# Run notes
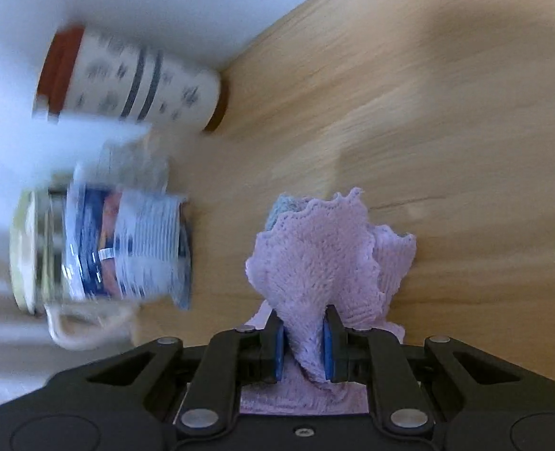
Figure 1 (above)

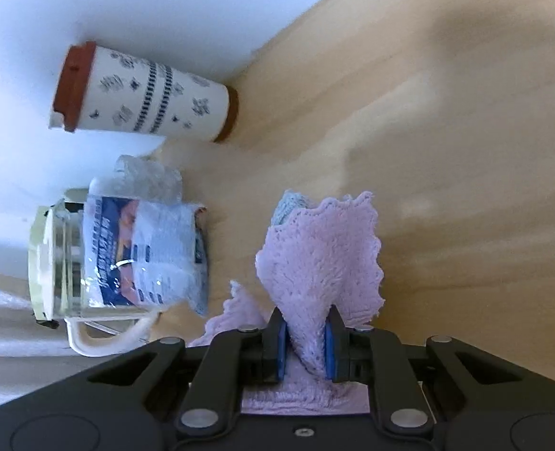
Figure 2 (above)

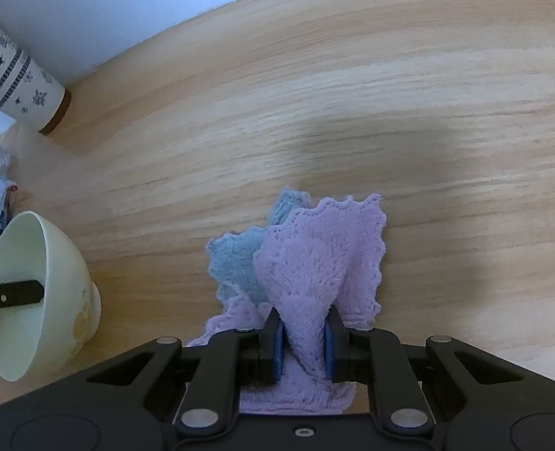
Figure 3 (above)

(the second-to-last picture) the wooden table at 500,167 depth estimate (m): 0.155
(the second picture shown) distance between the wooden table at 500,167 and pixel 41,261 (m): 0.509
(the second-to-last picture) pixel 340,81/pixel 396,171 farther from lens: pixel 340,81
